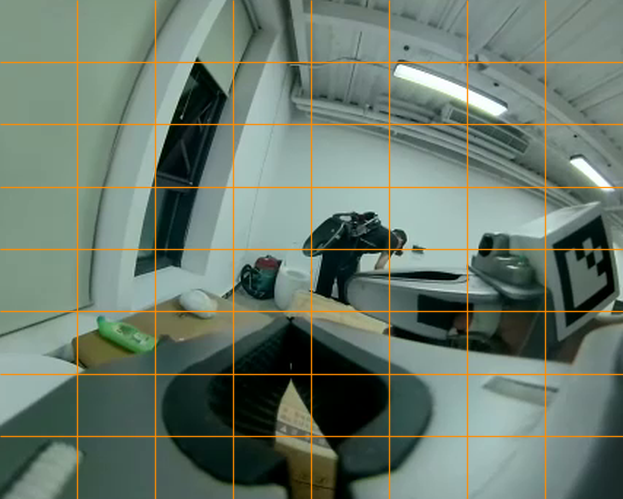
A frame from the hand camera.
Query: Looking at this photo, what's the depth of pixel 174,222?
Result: 1.55 metres.
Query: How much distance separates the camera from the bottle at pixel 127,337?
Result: 0.56 metres.
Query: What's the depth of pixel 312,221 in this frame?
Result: 3.03 metres.
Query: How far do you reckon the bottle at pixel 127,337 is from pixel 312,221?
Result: 2.63 metres.
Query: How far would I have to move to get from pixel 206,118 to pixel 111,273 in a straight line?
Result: 1.32 metres.
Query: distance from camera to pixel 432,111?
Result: 2.41 metres.
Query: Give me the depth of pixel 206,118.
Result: 1.41 metres.
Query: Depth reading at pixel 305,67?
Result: 1.96 metres.
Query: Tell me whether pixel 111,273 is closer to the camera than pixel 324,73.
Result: Yes.
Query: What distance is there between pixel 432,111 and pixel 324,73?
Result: 1.54 metres.
